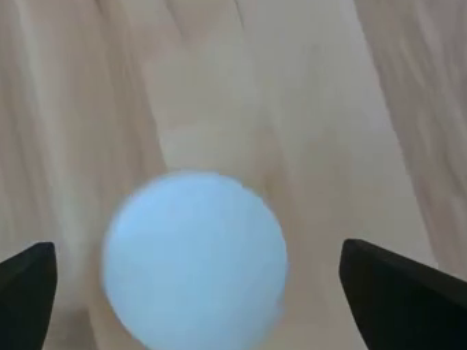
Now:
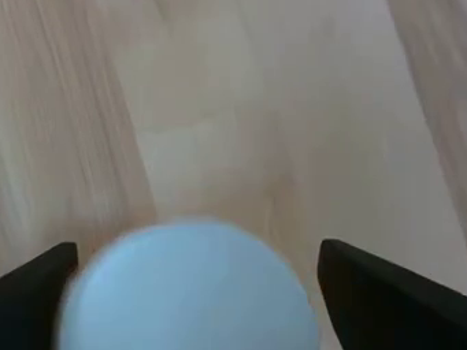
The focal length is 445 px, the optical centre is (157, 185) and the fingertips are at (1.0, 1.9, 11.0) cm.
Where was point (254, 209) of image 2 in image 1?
[256, 192]
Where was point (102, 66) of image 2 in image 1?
[132, 74]
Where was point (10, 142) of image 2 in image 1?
[55, 133]
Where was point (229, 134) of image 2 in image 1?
[234, 133]
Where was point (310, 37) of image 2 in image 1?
[300, 59]
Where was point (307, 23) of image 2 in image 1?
[298, 48]
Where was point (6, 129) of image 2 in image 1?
[52, 122]
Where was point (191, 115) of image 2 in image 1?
[203, 116]
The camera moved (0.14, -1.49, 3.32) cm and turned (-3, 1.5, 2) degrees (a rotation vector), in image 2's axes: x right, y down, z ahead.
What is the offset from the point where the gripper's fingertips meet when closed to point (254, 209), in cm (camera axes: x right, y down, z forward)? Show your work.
In image 1: (256, 192)
Lens distortion: small
Corrected for the turn = (256, 192) rotated by (3, -1.5, -2) degrees = (244, 165)
Parallax in y = 165 - 209 = -44 px
Pixels from centre = 165 - 185 = -20 px
Depth = (focal length · move down - pixels from centre · move ahead) / parallax = (445 · (-1.49) - (-20) · 3.32) / (-44) = (-663.05 - (-66.4)) / (-44) = -596.65 / (-44) = 13.6 cm
Right of the camera = (x - centre x) · depth / focal length = (254 - 157) · 13.6 / 445 = 3.0 cm
Down from the camera = (y - centre y) · depth / focal length = (209 - 185) · 13.6 / 445 = 0.7 cm
Offset = (right, down, depth) - fingertips = (3.0, 0.7, 13.6) - (1.0, 1.9, 11.0) = (2.0, -1.2, 2.6) cm
If I closed now, would that point be between the fingertips? no
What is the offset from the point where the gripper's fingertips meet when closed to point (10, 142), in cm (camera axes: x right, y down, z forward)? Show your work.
In image 1: (55, 133)
Lens distortion: small
Corrected for the turn = (55, 133) rotated by (3, -1.5, -2) degrees = (40, 113)
Parallax in x = 40 - 10 = 30 px
Pixels from centre = 40 - 157 = -117 px
Depth = (focal length · move right - pixels from centre · move ahead) / parallax = (445 · 0.14 - (-117) · 3.32) / 30 = (62.3 - (-388.44)) / 30 = 450.74 / 30 = 15.0 cm
Right of the camera = (x - centre x) · depth / focal length = (10 - 157) · 15.0 / 445 = -5.0 cm
Down from the camera = (y - centre y) · depth / focal length = (142 - 185) · 15.0 / 445 = -1.4 cm
Offset = (right, down, depth) - fingertips = (-5.0, -1.4, 15.0) - (1.0, 1.9, 11.0) = (-6.0, -3.3, 4.0) cm
If I closed now, would that point be between the fingertips? no
